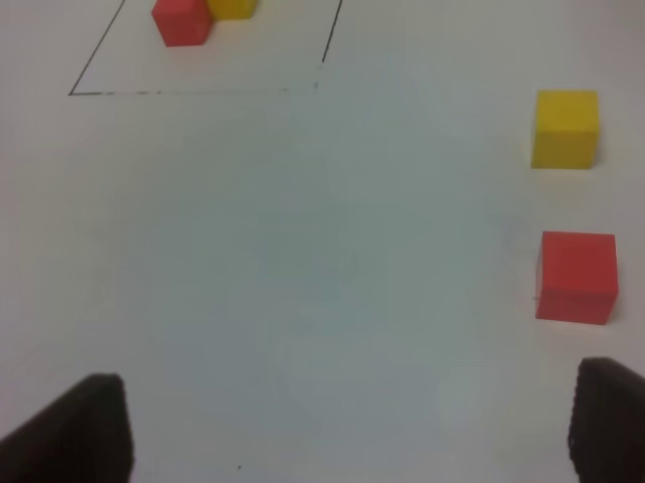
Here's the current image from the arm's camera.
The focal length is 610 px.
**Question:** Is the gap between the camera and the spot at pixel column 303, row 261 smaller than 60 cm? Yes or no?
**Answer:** yes

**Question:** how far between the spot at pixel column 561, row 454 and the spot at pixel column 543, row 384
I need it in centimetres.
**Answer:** roughly 3.7 cm

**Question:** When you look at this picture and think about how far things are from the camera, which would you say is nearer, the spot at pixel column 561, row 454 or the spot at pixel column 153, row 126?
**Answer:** the spot at pixel column 561, row 454

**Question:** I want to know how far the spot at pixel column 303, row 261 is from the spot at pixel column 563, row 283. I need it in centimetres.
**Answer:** roughly 15.9 cm

